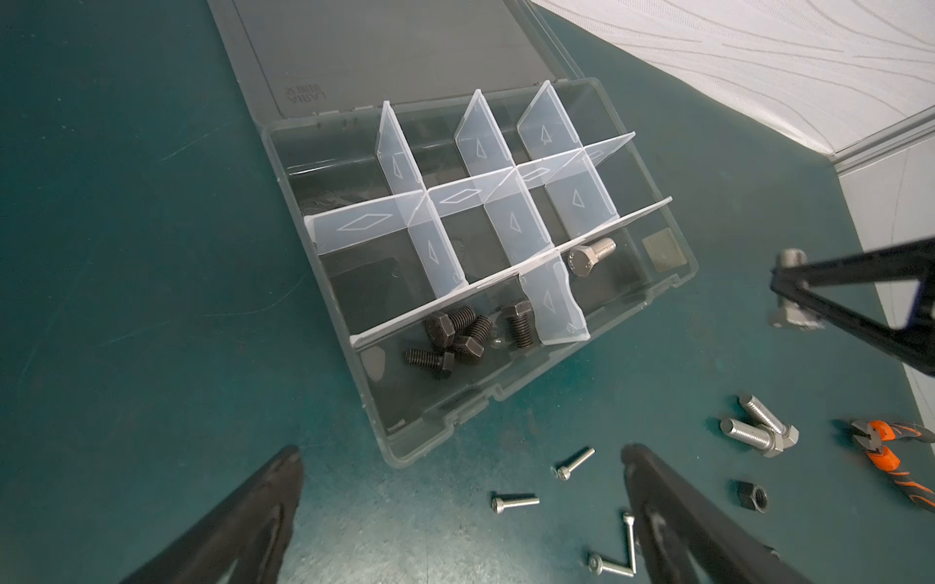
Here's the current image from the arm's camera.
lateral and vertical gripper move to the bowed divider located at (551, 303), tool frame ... 0.068 m right; 0.032 m down
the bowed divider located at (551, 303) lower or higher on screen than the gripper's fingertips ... higher
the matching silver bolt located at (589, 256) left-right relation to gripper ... right
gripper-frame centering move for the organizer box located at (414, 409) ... 0.030 m left; 0.080 m down
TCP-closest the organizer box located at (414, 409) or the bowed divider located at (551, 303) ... the organizer box
